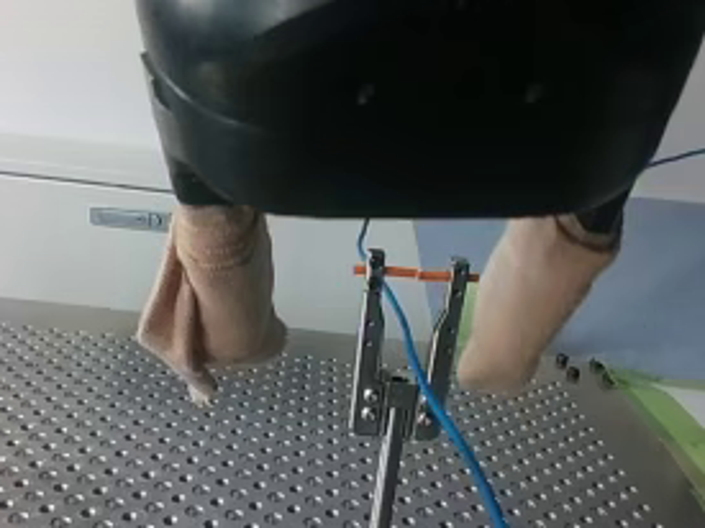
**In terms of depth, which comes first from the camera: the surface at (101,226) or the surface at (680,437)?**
The surface at (680,437)

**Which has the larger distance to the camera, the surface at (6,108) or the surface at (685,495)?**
The surface at (6,108)

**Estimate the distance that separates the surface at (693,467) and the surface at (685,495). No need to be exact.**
4 centimetres

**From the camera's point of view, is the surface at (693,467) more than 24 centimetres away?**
Yes

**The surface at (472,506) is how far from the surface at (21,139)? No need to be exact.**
107 centimetres

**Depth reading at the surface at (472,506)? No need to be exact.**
43 centimetres

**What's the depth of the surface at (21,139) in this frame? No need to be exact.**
126 centimetres

